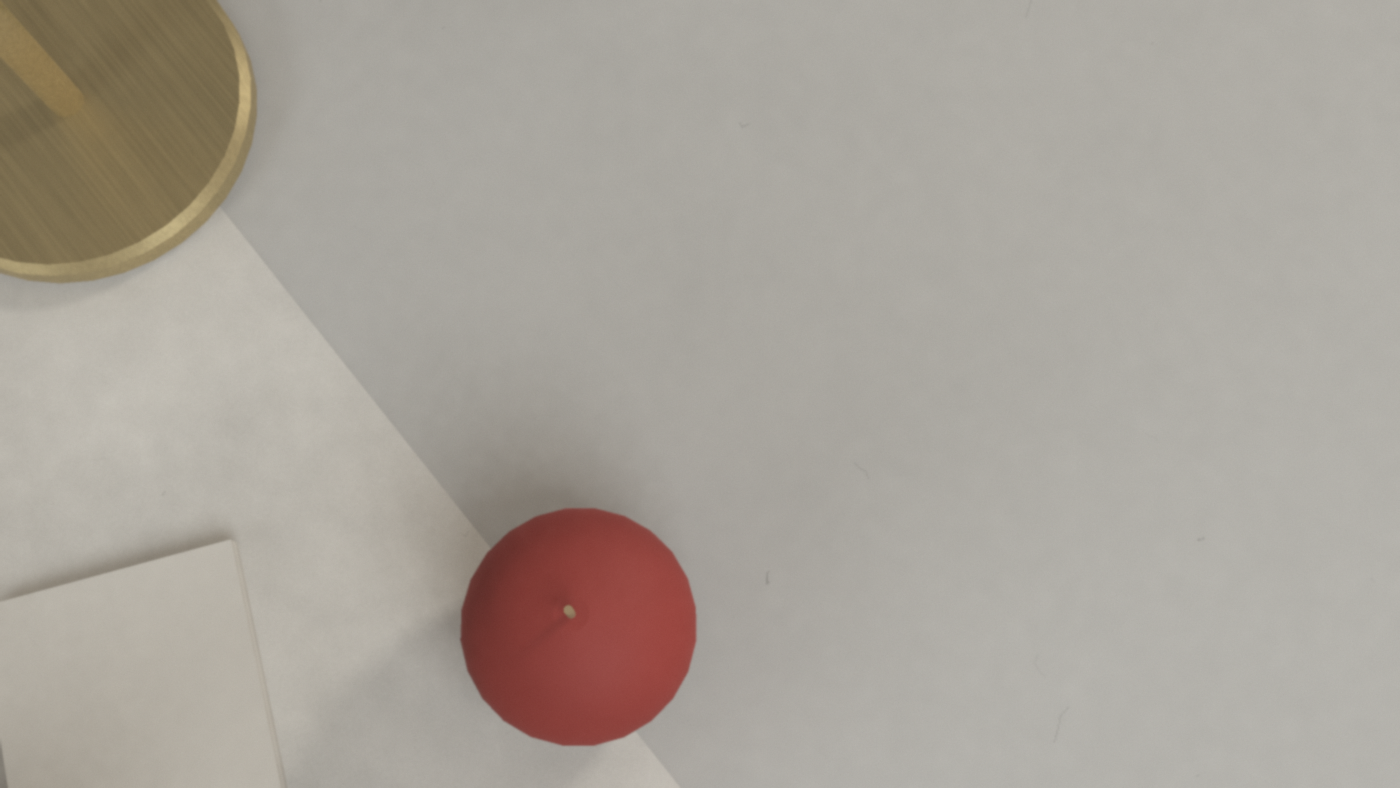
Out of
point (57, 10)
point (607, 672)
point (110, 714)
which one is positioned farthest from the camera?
point (57, 10)

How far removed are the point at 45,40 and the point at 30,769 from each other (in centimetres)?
25.2

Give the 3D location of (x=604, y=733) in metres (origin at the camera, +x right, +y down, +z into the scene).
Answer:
(-0.028, 0.100, 0.434)

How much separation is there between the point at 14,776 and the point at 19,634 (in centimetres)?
4.5

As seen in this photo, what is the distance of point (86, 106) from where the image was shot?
0.518m

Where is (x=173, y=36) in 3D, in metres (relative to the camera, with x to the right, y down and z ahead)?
(-0.187, -0.127, 0.525)

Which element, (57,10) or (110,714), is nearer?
(110,714)

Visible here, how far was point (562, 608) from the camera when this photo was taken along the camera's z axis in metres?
0.422

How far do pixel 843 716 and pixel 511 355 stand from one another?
0.544ft

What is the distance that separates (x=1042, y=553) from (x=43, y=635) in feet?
1.077

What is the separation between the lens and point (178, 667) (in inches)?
18.67

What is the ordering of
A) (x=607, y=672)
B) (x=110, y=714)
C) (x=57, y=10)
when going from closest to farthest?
(x=607, y=672)
(x=110, y=714)
(x=57, y=10)

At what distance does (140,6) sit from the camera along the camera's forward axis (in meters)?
0.528

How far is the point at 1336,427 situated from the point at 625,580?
256 millimetres

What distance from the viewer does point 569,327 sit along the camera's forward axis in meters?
0.513

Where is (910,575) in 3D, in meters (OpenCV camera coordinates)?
(0.070, 0.061, 0.492)

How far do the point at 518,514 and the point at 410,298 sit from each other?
0.283ft

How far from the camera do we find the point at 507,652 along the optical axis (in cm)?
42.4

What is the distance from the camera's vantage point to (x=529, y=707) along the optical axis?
0.426 metres

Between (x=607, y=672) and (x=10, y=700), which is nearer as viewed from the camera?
(x=607, y=672)

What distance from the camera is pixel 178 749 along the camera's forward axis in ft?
1.535

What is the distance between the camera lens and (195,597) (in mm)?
480
